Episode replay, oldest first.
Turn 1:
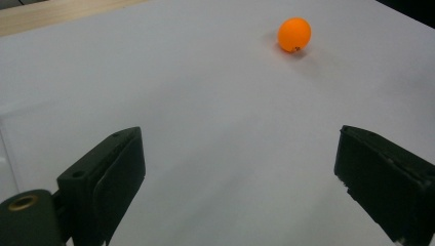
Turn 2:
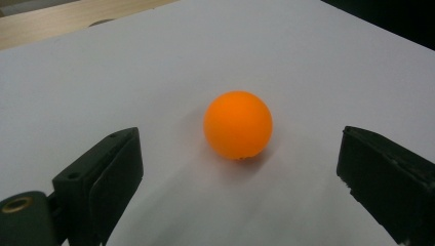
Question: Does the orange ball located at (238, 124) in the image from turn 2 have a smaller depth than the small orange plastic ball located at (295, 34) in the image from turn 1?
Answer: Yes.

